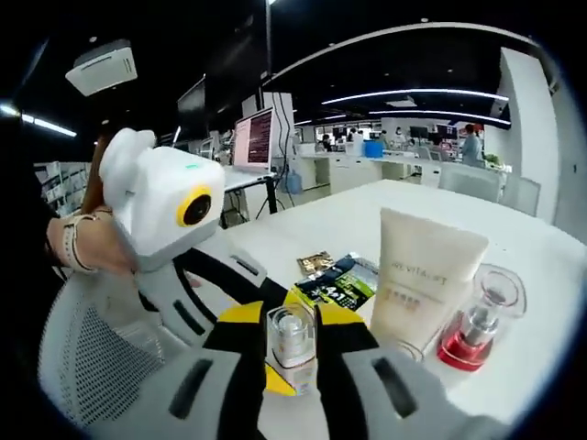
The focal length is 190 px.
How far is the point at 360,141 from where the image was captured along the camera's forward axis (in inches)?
104.83

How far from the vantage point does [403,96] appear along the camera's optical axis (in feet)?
12.040

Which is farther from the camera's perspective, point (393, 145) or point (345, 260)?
point (393, 145)

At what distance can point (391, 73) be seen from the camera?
271.6 centimetres

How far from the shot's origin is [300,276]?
339 millimetres

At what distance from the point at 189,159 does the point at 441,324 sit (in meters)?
0.170

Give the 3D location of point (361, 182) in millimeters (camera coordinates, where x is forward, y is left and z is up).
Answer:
(2628, -1006, 529)

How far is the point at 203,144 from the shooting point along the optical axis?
1.482 metres

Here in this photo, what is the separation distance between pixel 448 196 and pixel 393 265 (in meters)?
0.937

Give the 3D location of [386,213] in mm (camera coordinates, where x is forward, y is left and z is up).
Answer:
(93, -49, 3)

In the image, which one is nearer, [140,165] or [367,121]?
[140,165]

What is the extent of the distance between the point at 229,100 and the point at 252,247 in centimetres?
54.6

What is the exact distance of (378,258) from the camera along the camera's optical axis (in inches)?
14.18

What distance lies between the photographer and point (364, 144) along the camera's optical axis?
2647mm

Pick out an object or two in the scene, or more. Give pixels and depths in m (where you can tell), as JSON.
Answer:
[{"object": "cream tube", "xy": [424, 276], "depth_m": 0.078}, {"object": "small clear bottle", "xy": [292, 341]}]

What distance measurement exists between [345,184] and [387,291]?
115.83 inches

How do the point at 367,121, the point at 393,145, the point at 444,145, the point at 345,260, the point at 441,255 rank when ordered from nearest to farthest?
the point at 441,255, the point at 345,260, the point at 444,145, the point at 393,145, the point at 367,121

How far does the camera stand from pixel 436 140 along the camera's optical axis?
335.1cm
